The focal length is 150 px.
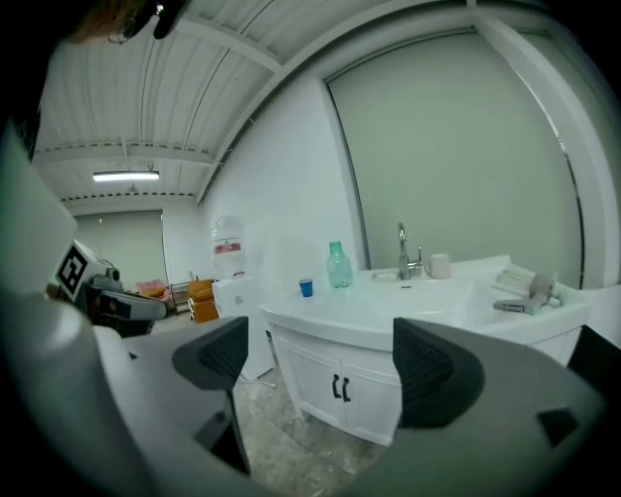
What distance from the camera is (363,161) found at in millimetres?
885

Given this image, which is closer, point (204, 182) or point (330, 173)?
point (330, 173)

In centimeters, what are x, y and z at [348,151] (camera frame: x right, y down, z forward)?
(25.2, -68.7, 94.2)

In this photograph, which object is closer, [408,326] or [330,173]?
[408,326]

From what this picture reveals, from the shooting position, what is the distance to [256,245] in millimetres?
1522

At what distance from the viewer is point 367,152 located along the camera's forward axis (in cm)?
85.9

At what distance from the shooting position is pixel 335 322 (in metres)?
0.354

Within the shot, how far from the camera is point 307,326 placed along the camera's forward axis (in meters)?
0.395

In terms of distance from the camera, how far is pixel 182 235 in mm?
2970

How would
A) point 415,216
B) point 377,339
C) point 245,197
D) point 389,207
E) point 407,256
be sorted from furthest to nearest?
point 245,197, point 389,207, point 415,216, point 407,256, point 377,339

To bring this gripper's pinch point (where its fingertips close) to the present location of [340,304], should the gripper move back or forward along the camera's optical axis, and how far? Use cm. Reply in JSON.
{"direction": "forward", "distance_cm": 39.8}

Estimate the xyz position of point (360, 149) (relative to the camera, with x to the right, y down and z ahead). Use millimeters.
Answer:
(322, -678, 885)

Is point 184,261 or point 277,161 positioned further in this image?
point 184,261

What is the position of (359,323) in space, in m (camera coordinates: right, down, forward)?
(0.112, 0.191, 0.329)

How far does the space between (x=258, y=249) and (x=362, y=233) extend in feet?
3.576

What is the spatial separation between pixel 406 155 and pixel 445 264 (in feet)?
2.175

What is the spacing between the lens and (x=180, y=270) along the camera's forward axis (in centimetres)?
283.1

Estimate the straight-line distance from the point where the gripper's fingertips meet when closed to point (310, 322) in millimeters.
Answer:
326

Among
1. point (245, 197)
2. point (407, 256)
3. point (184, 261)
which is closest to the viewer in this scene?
point (407, 256)

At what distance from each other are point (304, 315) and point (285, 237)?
0.855 metres

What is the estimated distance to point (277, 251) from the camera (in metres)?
1.297

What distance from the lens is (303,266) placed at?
1.102 m

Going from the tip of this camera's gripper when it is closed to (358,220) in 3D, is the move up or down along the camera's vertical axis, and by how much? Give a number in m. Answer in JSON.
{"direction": "up", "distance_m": 0.215}

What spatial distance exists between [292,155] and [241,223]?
0.701 meters

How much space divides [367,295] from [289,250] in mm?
779

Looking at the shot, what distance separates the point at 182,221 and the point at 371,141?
170.68 inches

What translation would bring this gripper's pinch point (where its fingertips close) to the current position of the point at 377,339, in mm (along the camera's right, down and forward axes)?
(147, 151, 169)
